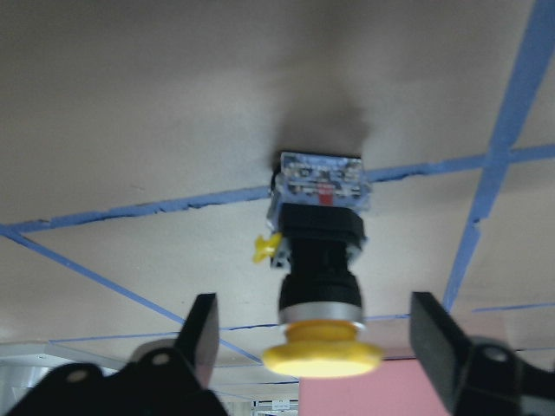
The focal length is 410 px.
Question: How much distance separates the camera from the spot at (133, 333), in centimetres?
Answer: 42.4 centimetres or so.

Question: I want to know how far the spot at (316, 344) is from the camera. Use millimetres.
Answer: Looks like 126 millimetres.

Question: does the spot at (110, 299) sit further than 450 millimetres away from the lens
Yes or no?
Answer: No

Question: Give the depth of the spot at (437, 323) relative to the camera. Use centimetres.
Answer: Approximately 12.2 centimetres.

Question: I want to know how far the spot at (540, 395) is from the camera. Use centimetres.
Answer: About 9.6 centimetres.

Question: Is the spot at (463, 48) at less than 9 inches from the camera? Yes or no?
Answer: Yes

